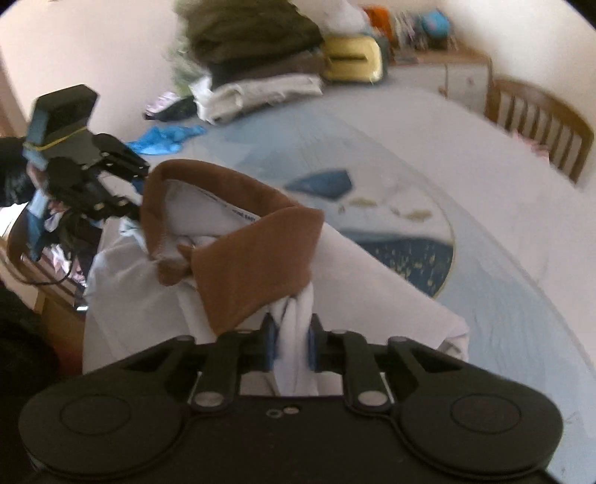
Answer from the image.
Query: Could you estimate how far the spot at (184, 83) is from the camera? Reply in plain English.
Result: The spot at (184, 83) sits 0.660 metres from the camera.
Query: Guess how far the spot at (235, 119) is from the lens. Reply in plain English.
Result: Seen from the camera, the spot at (235, 119) lies at a depth of 0.611 metres.
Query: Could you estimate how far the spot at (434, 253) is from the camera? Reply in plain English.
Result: The distance between the lens and the spot at (434, 253) is 0.278 metres.
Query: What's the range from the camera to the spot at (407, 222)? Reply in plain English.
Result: Looking through the camera, the spot at (407, 222) is about 0.312 metres away.
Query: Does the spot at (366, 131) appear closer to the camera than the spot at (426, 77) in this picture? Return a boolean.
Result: True
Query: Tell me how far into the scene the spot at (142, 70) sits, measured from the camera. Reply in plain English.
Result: The spot at (142, 70) has a depth from the camera of 0.784 metres.
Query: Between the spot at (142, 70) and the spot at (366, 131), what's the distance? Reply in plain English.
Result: The real-world distance between the spot at (142, 70) and the spot at (366, 131) is approximately 0.888 metres.
